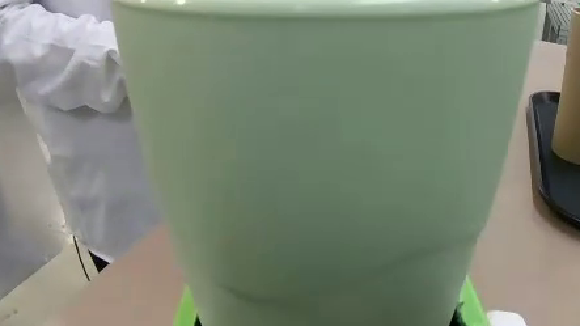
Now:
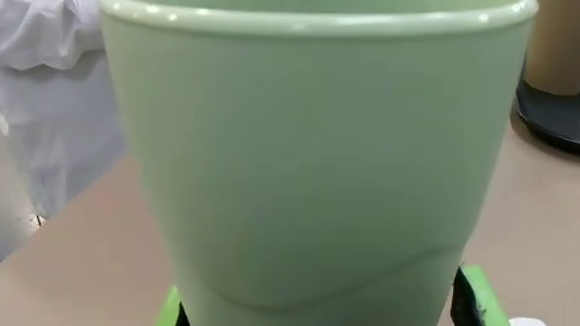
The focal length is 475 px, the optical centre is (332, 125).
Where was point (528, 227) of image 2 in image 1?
[532, 313]
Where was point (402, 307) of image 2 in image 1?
on the gripper
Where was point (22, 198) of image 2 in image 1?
[55, 204]
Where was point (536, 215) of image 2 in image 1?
[541, 300]
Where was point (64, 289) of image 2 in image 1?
out of view
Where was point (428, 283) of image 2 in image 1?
on the gripper
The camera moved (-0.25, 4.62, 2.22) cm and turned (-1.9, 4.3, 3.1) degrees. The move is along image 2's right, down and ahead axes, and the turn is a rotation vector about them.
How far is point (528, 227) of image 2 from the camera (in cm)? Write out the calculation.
Same point in image 1: (532, 313)
Lens distortion: too large to triangulate
Depth by eye ≈ 27.3 cm
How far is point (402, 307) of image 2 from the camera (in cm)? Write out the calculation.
Same point in image 1: it moves with the camera, so can't triangulate
Depth by eye ≈ 8.6 cm
